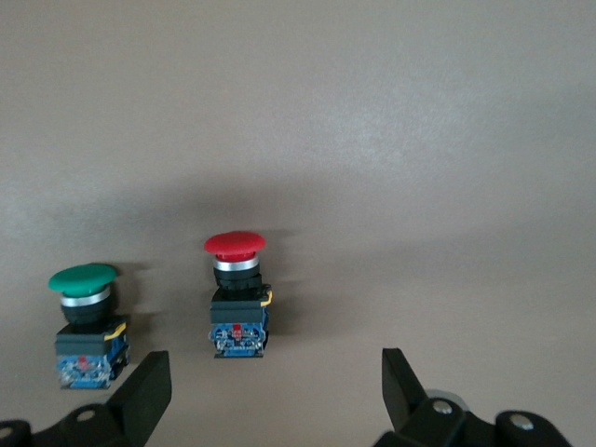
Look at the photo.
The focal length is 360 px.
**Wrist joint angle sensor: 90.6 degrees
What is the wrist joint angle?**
90.6 degrees

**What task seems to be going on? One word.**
Pressing

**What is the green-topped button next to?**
It is next to the red-topped button.

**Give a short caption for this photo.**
Two push-button switches, one green and one red, stand on a plain surface near a black robot gripper.

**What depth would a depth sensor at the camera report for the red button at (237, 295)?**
23.2 cm.

